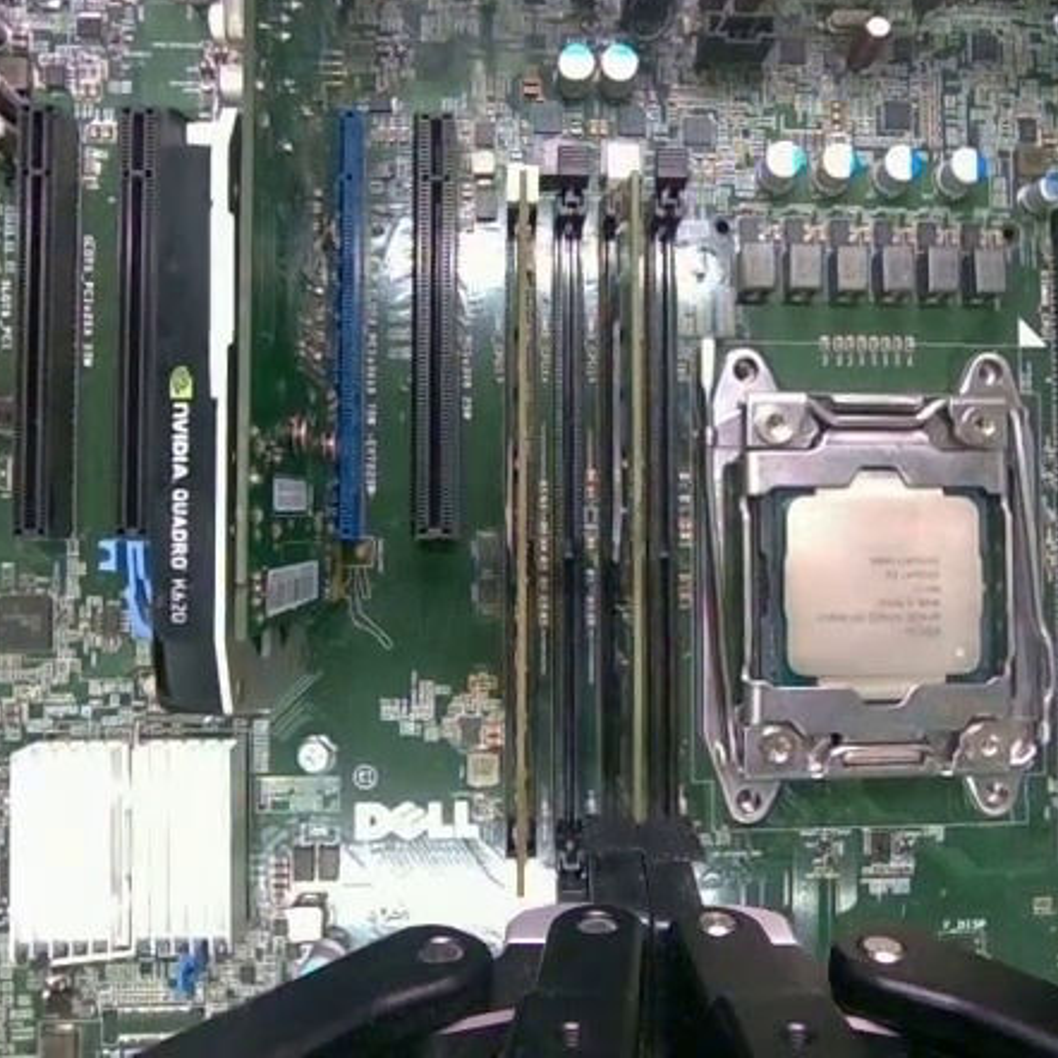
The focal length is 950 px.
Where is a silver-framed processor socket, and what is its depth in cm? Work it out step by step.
Position in the image: (882, 582)
Opposite edges: (697, 582), (1042, 572)
Span in pixels = √((1042 − 697)² + (582 − 572)²) = 345 px
Real span ≈ 7.6 cm
Depth = focal length × real span ÷ span in pixels = 950 × 7.6 ÷ 345 = 20.9 cm
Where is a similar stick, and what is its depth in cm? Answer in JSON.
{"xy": [523, 511], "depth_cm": 20.4}
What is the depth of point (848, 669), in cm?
20.2
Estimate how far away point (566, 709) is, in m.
0.203
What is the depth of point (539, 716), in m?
0.202
